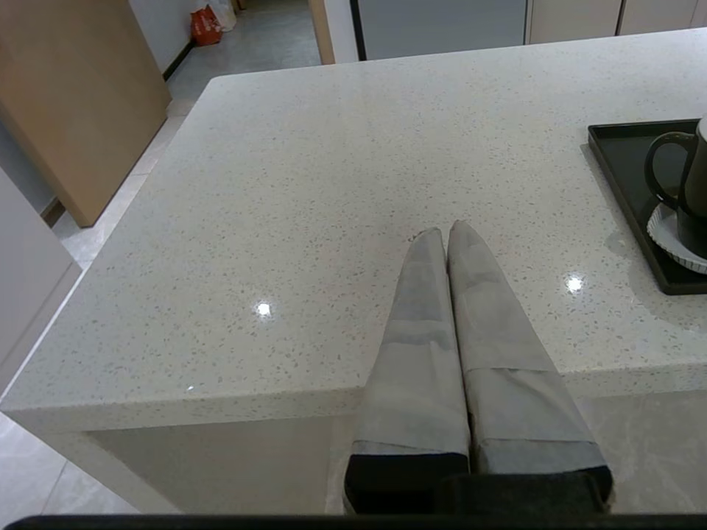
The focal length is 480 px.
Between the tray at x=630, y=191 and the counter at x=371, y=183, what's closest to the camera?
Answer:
Weighing the tray at x=630, y=191 against the counter at x=371, y=183 for camera distance, the nearer is the tray.
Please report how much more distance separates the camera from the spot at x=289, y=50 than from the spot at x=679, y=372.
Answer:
The difference in camera distance, the spot at x=289, y=50 minus the spot at x=679, y=372, is 334.8 centimetres.
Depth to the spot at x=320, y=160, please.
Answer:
The spot at x=320, y=160 is at a depth of 59.1 centimetres.
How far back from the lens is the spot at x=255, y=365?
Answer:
The distance from the camera to the spot at x=255, y=365 comes out to 38.9 centimetres.
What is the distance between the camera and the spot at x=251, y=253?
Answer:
In this image, the depth of the spot at x=251, y=253 is roughly 49.0 centimetres.
